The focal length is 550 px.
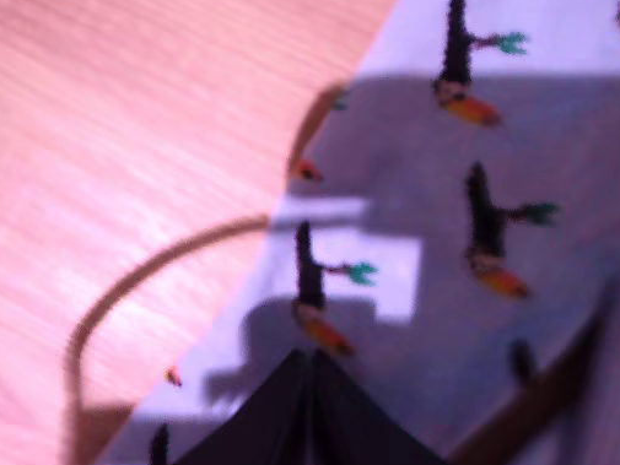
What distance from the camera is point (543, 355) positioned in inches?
4.94

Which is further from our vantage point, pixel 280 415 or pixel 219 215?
pixel 219 215

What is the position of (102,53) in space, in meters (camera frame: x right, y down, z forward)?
(-0.050, -0.043, 0.135)

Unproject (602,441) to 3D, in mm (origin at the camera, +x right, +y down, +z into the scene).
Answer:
(65, 47, 124)

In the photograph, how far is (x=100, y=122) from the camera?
13.5cm

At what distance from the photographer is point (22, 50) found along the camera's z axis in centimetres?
13.4

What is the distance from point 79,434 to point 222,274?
0.06m

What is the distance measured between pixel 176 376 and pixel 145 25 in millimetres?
85

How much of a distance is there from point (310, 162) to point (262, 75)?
2.5cm

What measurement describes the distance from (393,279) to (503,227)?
0.03 metres

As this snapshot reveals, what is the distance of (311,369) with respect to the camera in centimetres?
12.0

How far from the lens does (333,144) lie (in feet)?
0.42

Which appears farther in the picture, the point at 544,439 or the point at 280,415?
the point at 544,439

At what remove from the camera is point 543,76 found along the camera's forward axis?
12.8cm

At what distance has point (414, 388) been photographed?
12.7 centimetres

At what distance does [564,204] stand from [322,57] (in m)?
0.07

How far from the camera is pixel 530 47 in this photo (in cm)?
12.8

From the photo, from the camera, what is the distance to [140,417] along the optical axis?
133mm

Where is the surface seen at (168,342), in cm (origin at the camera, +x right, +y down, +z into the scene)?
(-3.5, 2.8, 13.7)

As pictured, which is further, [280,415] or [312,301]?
[312,301]

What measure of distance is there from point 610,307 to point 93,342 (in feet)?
0.40
